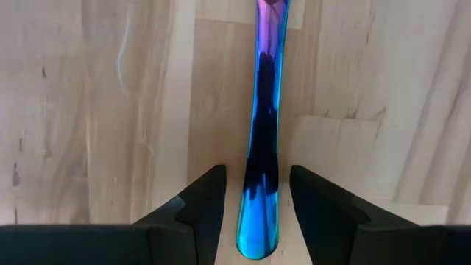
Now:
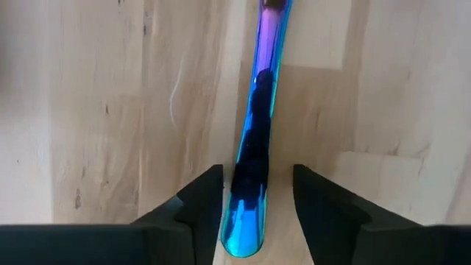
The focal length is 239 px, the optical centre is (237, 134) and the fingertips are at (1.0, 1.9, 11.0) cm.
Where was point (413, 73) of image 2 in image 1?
[373, 34]
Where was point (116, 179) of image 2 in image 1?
[61, 150]
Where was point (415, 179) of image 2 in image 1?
[371, 145]
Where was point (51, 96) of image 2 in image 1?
out of view
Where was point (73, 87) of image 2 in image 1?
out of view
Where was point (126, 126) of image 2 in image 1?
[69, 91]
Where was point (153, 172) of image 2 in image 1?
[102, 142]
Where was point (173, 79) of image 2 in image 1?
[119, 34]
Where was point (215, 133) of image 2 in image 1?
[169, 97]
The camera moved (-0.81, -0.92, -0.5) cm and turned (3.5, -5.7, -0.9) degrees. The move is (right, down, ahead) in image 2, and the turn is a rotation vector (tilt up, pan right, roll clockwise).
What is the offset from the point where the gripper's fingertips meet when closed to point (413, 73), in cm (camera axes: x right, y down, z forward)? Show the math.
Same point in image 1: (373, 34)
Lens distortion: small
Corrected for the turn = (373, 34) rotated by (-3.5, 5.7, 0.9) degrees = (404, 47)
Disparity in y = 47 − 73 = -26 px
Pixels from centre = 47 − 134 = -87 px
Depth = (focal length × move down − pixels from centre × move ahead) / disparity = (239 × (-0.92) − (-87) × (-0.5)) / (-26) = (-219.88 − 43.5) / (-26) = -263.38 / (-26) = 10.1 cm
Right of the camera = (x − centre x) × depth / focal length = (413 − 237) × 10.1 / 239 = 7.4 cm
Down from the camera = (y − centre y) × depth / focal length = (73 − 134) × 10.1 / 239 = -2.6 cm
From the fingertips = (right, down, depth) − fingertips = (7.4, -2.6, 10.1) − (1.0, 1.9, 11.0) = (6.4, -4.5, -0.9) cm
Between the fingers? no
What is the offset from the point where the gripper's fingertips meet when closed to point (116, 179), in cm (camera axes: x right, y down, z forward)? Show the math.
Same point in image 1: (61, 150)
Lens distortion: small
Corrected for the turn = (61, 150) rotated by (-3.5, 5.7, 0.9) degrees = (94, 161)
Disparity in x = 94 − 116 = -22 px
Pixels from centre = 94 − 237 = -143 px
Depth = (focal length × move right − pixels from centre × move ahead) / disparity = (239 × (-0.81) − (-143) × (-0.5)) / (-22) = (-193.59 − 71.5) / (-22) = -265.09 / (-22) = 12.0 cm
Right of the camera = (x − centre x) × depth / focal length = (116 − 237) × 12.0 / 239 = -6.1 cm
Down from the camera = (y − centre y) × depth / focal length = (179 − 134) × 12.0 / 239 = 2.3 cm
From the fingertips = (right, down, depth) − fingertips = (-6.1, 2.3, 12.0) − (1.0, 1.9, 11.0) = (-7.1, 0.4, 1.0) cm
Between the fingers? no
